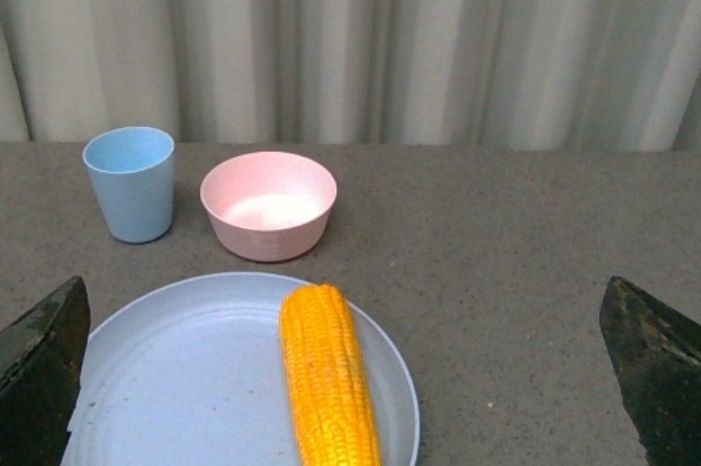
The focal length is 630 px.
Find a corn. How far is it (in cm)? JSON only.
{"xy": [324, 365], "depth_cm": 36.8}
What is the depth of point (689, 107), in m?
0.683
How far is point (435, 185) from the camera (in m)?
0.627
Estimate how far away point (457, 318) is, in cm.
46.7
